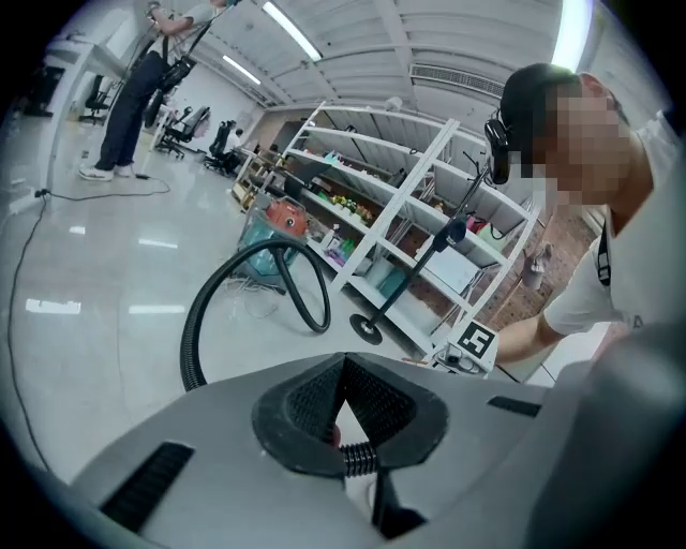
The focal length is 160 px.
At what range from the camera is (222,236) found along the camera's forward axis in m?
0.991

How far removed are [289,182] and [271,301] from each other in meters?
1.525

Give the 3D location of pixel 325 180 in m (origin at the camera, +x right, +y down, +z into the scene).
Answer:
(-0.297, -1.469, 2.374)

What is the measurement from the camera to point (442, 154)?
1474 mm

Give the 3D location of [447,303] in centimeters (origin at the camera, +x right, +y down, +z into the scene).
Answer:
(115.1, 34.9, 161.0)

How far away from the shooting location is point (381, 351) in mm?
1033

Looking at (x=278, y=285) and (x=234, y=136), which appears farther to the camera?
(x=234, y=136)

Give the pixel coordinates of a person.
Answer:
(130, 102)

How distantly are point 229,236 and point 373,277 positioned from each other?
1.324 m

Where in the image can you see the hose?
[204, 292]

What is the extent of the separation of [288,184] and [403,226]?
1.444 m

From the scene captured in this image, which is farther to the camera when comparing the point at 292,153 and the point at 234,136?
the point at 234,136

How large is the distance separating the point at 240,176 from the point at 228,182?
0.311m

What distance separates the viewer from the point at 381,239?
4.388 ft

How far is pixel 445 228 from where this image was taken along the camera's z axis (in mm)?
877

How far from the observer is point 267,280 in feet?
2.637

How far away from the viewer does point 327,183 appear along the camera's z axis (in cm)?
235.7

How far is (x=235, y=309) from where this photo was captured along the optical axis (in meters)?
0.594

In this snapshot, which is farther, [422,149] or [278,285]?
[422,149]
